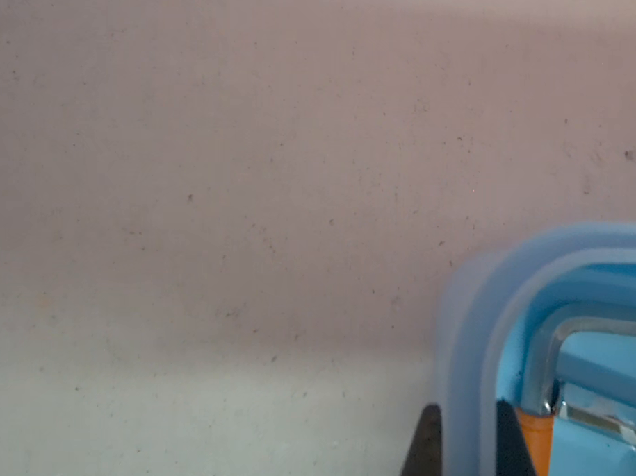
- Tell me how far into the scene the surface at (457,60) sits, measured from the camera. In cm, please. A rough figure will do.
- 14 cm
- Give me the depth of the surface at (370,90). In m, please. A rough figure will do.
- 0.14 m
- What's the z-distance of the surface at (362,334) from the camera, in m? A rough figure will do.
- 0.14 m
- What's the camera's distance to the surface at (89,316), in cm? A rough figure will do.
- 15 cm
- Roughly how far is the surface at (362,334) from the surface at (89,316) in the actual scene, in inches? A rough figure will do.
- 3 in
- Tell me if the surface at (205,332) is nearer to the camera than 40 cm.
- Yes
